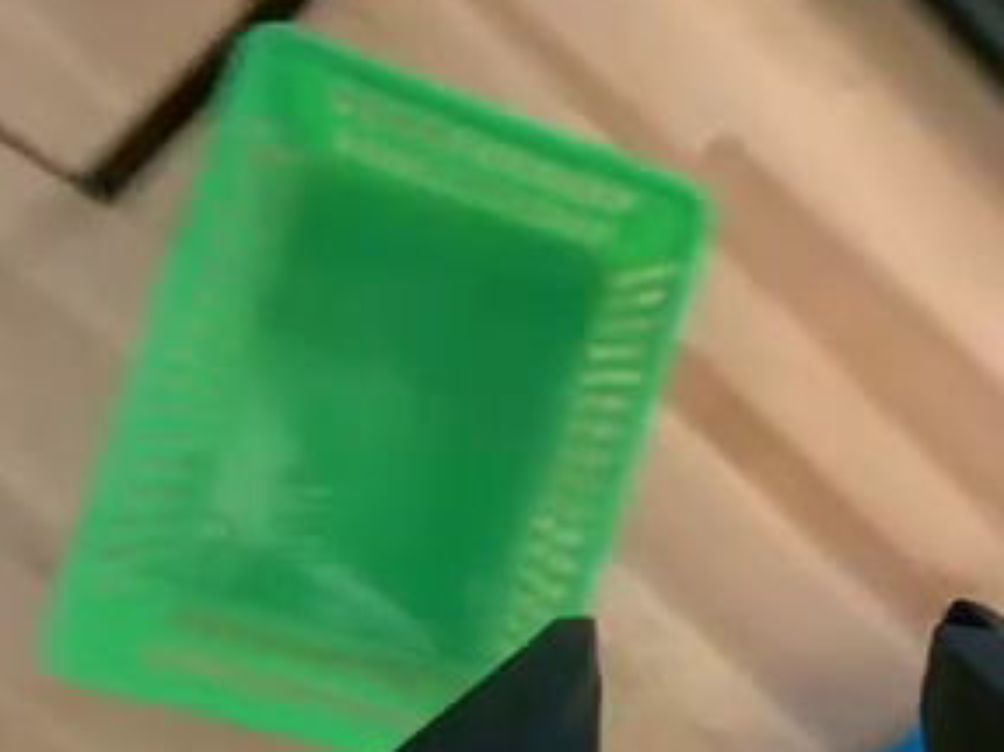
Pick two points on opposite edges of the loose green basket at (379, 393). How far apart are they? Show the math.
Physical size: about 17.8 cm
Opposite edges: (279, 733), (489, 103)
Apparent size = sqrt((489 - 279)^2 + (733 - 103)^2) = 664 px
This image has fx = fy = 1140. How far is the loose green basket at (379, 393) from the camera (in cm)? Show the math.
Distance = focal length * physical size / apparent size = 1140 * 17.8 / 664 = 30.6 cm
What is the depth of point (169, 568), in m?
0.30
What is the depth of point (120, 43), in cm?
29.8
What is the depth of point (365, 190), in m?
0.31
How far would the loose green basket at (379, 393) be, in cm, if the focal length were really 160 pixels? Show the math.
Distance = focal length * physical size / apparent size = 160 * 17.8 / 664 = 4.3 cm
